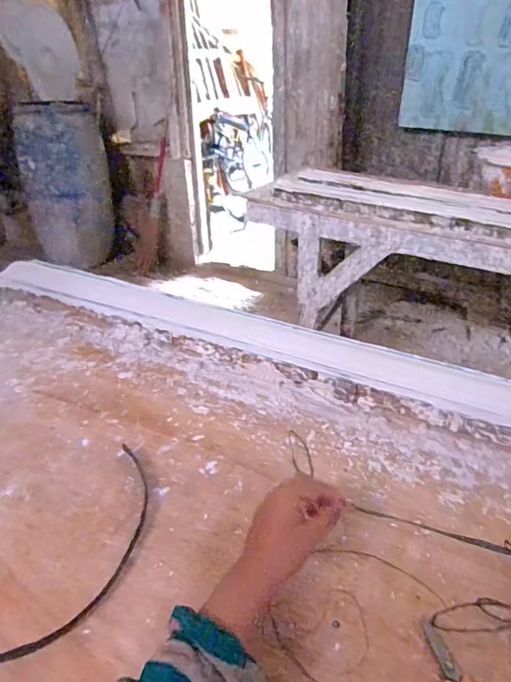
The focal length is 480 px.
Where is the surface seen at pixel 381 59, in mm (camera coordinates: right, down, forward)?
(627, -1393, 2345)

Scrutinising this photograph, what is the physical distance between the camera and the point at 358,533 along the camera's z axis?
52.9 centimetres

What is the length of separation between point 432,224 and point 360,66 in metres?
1.451

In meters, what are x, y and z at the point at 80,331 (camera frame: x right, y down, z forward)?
(-0.318, -0.018, 0.893)

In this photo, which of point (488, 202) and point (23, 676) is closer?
point (23, 676)

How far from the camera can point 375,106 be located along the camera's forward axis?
2463 millimetres

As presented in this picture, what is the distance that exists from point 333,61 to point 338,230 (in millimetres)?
1054

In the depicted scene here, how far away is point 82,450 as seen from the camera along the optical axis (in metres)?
0.640

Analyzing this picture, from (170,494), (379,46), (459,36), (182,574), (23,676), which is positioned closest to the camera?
(23,676)

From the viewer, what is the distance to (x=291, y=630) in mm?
437

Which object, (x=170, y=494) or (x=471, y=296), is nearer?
(x=170, y=494)

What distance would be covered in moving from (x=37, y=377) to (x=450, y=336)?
2.116 metres

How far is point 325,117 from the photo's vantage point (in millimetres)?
2214

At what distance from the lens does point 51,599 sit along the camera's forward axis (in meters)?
0.466

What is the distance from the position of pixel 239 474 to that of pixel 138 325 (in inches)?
14.60

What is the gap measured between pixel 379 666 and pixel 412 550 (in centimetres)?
12.7

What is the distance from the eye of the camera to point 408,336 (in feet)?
8.096

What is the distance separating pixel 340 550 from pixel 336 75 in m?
2.130

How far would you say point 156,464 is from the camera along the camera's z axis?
0.615 m

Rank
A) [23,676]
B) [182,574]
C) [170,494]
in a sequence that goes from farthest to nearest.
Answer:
[170,494]
[182,574]
[23,676]

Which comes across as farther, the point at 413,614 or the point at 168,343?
the point at 168,343

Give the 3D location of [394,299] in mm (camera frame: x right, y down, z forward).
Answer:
(777, -231, 2648)

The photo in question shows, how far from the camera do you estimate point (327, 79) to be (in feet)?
7.099
